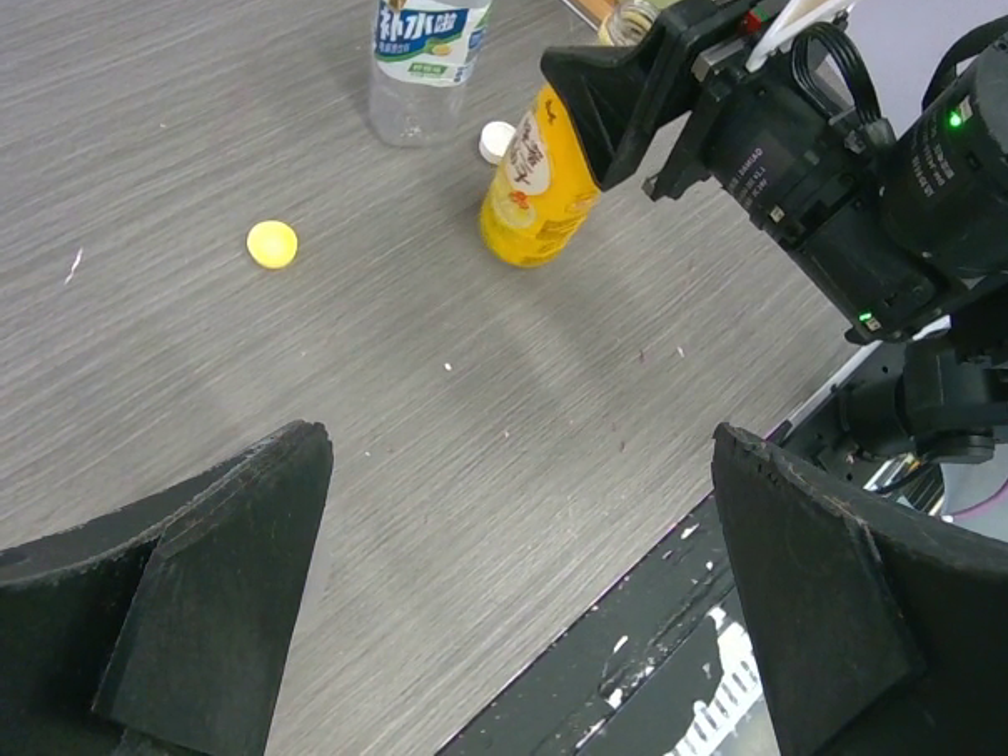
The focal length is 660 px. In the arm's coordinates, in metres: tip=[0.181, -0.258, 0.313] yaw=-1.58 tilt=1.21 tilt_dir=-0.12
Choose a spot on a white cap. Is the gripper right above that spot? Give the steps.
White cap: pixel (494, 131)
Spot straight below the gripper: (389, 527)
Offset right in the picture ≈ 0.059 m
Offset up in the picture ≈ 0.297 m
Picture right, in the arm's axes = (cos(yaw), sin(yaw)) = (cos(-1.58), sin(-1.58)) = (-0.009, -1.000)
Picture up, in the arm's axes = (-sin(yaw), cos(yaw)) = (1.000, -0.009)
Move = offset right × picture right + offset up × picture up = 0.059 × (-0.009, -1.000) + 0.297 × (1.000, -0.009) = (0.296, -0.062) m
Goal = tip + move = (0.181, -0.258) + (0.296, -0.062) = (0.477, -0.320) m
Distance to move = √(0.296² + (-0.062)²) = 0.302 m
Lined up (within 0.02 m)? 0.302 ≥ 0.02, so no
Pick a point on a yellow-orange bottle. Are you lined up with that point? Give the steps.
Yellow-orange bottle: pixel (543, 192)
Spot straight below the gripper: (389, 527)
Offset right in the picture ≈ 0.071 m
Offset up in the picture ≈ 0.197 m
Picture right, in the arm's axes = (cos(yaw), sin(yaw)) = (cos(-1.58), sin(-1.58)) = (-0.009, -1.000)
Picture up, in the arm's axes = (-sin(yaw), cos(yaw)) = (1.000, -0.009)
Move = offset right × picture right + offset up × picture up = 0.071 × (-0.009, -1.000) + 0.197 × (1.000, -0.009) = (0.196, -0.073) m
Goal = tip + move = (0.181, -0.258) + (0.196, -0.073) = (0.377, -0.331) m
Distance to move = √(0.196² + (-0.073)²) = 0.209 m
Lined up (within 0.02 m)? 0.209 ≥ 0.02, so no
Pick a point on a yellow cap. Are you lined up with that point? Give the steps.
Yellow cap: pixel (272, 239)
Spot straight below the gripper: (389, 527)
Offset right in the picture ≈ -0.090 m
Offset up in the picture ≈ 0.183 m
Picture right, in the arm's axes = (cos(yaw), sin(yaw)) = (cos(-1.58), sin(-1.58)) = (-0.009, -1.000)
Picture up, in the arm's axes = (-sin(yaw), cos(yaw)) = (1.000, -0.009)
Move = offset right × picture right + offset up × picture up = -0.090 × (-0.009, -1.000) + 0.183 × (1.000, -0.009) = (0.184, 0.088) m
Goal = tip + move = (0.181, -0.258) + (0.184, 0.088) = (0.365, -0.170) m
Distance to move = √(0.184² + 0.088²) = 0.204 m
Lined up (within 0.02 m)? 0.204 ≥ 0.02, so no
